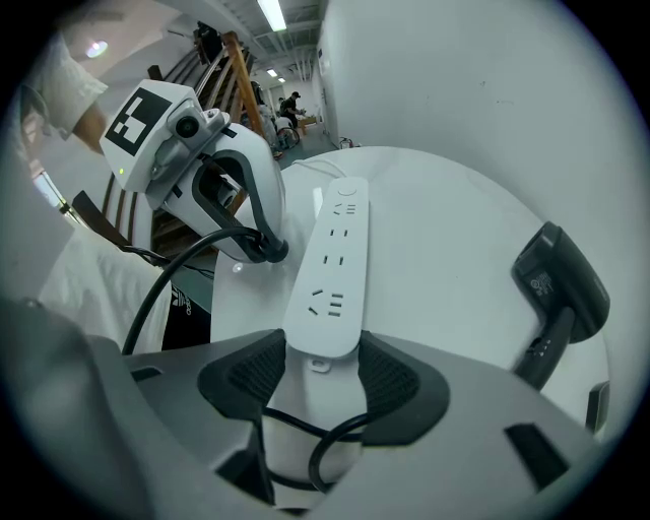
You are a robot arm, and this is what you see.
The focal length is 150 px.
Length of the straight line joining the spot at pixel column 288, row 274 and the power strip at column 332, row 260? (Unit: centimetres) Digits only. It may not be in the frame, in which case answer null.
Answer: 7.6
